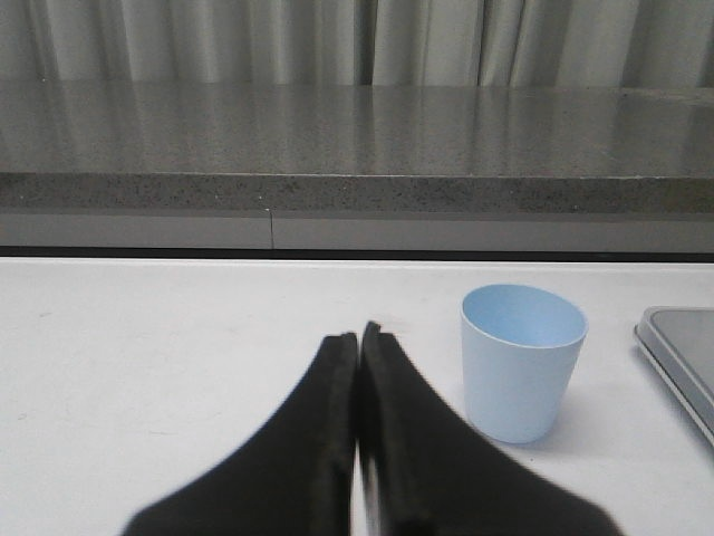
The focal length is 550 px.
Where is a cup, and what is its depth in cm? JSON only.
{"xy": [520, 359], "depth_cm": 31.7}
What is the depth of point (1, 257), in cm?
58.7
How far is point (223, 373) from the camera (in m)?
0.414
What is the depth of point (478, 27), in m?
1.073
